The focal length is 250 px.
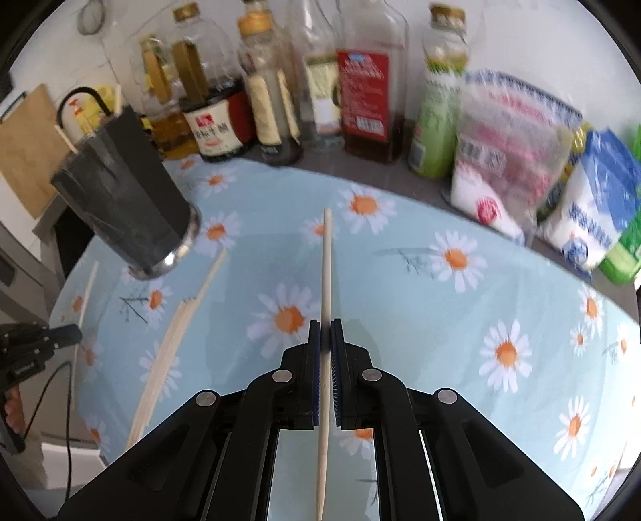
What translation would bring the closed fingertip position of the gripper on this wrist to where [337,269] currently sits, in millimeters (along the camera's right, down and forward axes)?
(14, -34, 84)

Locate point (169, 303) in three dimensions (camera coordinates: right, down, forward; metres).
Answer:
(-0.151, 0.037, 0.215)

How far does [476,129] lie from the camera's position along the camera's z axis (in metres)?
0.167

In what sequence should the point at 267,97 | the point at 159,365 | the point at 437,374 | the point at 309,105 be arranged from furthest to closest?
the point at 309,105 > the point at 267,97 > the point at 159,365 > the point at 437,374

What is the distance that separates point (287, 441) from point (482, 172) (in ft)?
0.930

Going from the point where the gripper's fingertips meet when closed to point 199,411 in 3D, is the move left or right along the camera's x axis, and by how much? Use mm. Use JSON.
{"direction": "left", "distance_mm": 38}

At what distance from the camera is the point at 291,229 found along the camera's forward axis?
24.3 cm

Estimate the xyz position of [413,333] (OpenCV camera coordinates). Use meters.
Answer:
(0.073, 0.052, 0.176)

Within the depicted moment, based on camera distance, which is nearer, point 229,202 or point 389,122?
point 389,122

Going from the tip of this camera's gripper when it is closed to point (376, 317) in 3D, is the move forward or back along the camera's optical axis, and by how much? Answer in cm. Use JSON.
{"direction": "forward", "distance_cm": 5.8}

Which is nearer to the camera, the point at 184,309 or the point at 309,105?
the point at 184,309

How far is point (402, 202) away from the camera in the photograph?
24.4cm

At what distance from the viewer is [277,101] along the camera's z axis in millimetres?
227

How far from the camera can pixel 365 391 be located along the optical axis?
0.246ft

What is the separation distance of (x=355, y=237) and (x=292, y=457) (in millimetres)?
196

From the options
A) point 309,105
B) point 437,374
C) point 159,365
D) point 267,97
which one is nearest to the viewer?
point 437,374

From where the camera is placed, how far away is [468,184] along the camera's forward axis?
0.672 ft

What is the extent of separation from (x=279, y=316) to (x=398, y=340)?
9.6 cm

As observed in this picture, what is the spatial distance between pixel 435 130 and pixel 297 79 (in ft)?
0.527

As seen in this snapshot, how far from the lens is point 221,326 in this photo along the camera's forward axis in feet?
0.646

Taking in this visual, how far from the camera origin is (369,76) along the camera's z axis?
0.192 metres

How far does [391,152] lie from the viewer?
0.269 m

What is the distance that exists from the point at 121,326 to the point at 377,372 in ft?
0.904

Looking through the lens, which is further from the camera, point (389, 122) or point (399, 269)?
point (389, 122)

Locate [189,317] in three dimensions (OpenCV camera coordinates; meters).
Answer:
(-0.121, 0.047, 0.203)

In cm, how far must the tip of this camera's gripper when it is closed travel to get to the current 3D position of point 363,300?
7.5

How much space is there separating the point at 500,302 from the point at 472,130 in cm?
15.9
